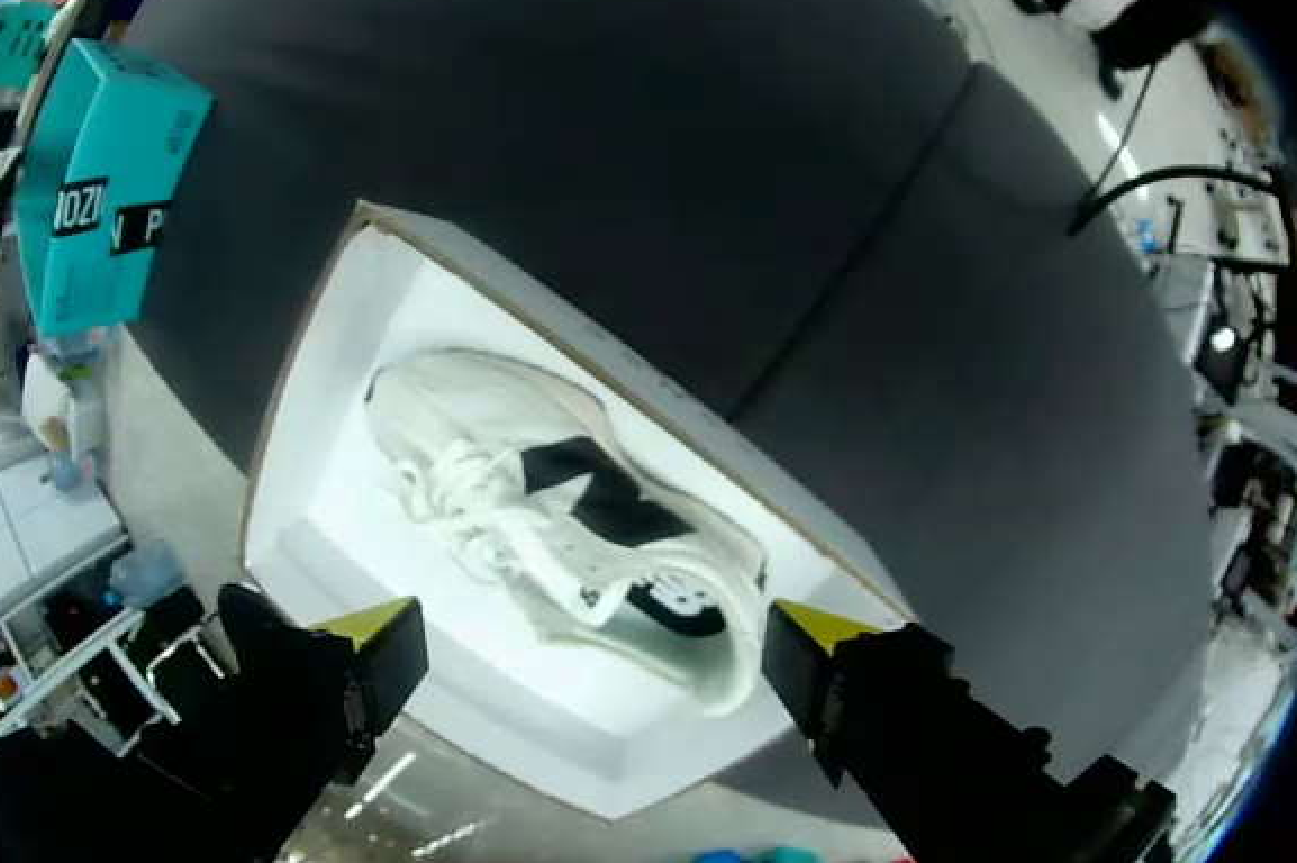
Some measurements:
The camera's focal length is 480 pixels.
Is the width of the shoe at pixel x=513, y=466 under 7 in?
Yes.
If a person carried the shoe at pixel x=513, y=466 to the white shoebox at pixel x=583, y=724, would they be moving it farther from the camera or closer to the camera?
Farther.
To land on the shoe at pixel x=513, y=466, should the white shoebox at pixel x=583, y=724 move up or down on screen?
Up.
